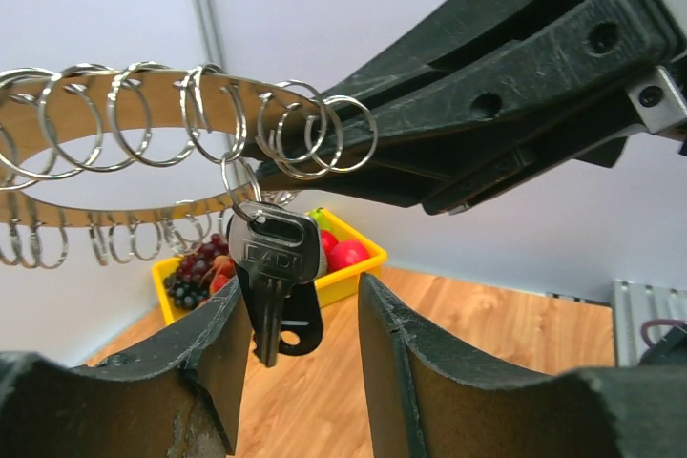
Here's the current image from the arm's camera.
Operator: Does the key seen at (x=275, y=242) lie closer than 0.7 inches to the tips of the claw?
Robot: No
